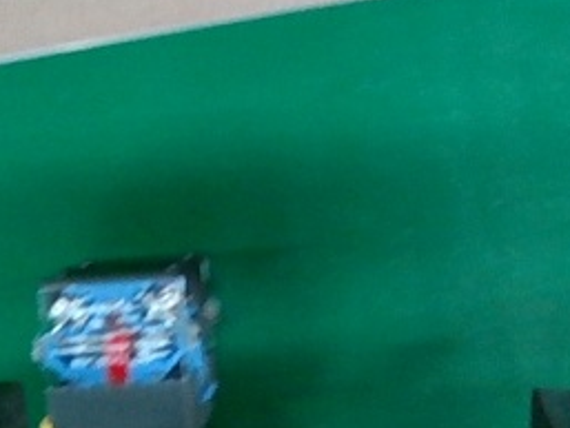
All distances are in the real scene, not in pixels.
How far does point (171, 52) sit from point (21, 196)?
0.172 ft

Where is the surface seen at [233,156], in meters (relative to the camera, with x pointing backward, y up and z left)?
(-0.210, 0.014, 0.012)

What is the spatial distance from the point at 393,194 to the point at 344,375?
0.047m

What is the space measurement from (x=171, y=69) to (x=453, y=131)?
0.069m

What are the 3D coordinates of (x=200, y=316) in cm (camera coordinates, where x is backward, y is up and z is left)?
(-20.0, -2.2, 1.9)

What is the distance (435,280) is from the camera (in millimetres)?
211

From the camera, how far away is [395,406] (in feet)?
0.719

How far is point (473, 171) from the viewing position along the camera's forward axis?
0.205m

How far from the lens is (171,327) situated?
0.189m

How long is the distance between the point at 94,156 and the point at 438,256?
3.44 inches

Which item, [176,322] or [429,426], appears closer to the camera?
[176,322]

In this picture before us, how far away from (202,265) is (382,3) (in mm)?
76

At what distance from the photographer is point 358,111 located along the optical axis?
0.670 feet

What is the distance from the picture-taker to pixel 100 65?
0.209 m

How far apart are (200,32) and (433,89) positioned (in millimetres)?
57

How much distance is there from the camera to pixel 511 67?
0.198 m

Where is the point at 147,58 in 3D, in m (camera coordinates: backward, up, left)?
(-0.207, 0.038, 0.033)

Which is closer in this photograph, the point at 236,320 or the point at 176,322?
the point at 176,322

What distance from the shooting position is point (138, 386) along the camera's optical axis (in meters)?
0.190

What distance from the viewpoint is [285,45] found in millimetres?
203

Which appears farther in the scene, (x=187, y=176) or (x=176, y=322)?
(x=187, y=176)
